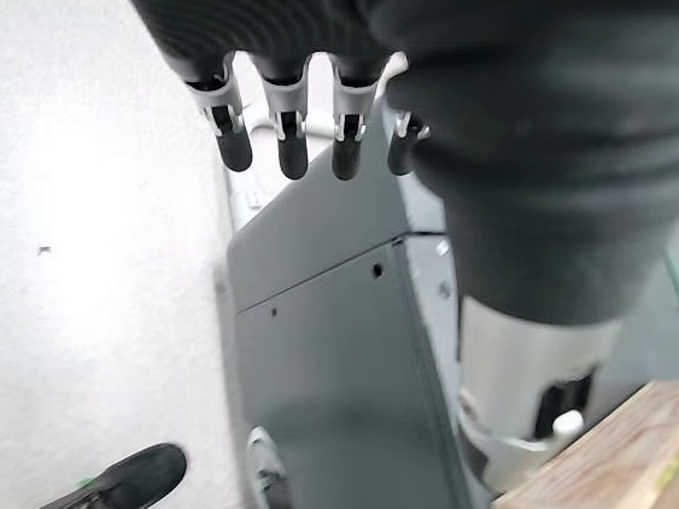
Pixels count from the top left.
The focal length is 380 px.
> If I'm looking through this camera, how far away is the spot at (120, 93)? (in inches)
26
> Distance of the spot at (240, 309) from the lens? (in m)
0.55
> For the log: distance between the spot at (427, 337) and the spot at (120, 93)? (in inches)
27
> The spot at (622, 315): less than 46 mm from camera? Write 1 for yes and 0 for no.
0
